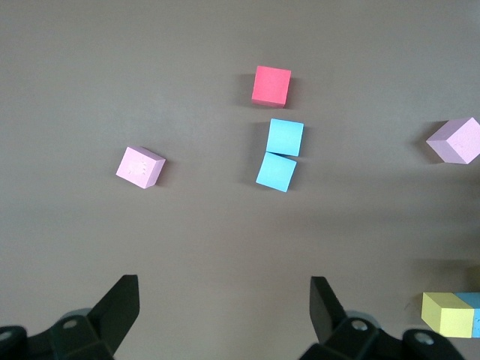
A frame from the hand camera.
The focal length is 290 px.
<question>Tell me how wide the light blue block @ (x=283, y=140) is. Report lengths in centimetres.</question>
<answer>Roughly 5.9 cm.</answer>
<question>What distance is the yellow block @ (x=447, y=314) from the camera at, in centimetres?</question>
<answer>55.9 cm from the camera.</answer>
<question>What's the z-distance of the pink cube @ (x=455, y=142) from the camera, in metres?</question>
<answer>It's roughly 0.514 m from the lens.</answer>
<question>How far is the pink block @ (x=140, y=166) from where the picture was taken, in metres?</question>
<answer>Estimated at 0.553 m.</answer>
